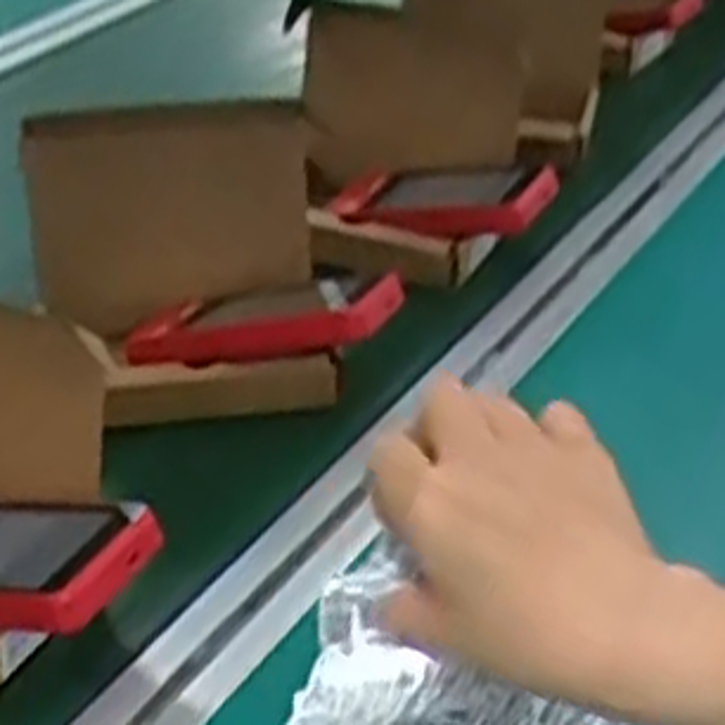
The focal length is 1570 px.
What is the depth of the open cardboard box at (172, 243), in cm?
76.8
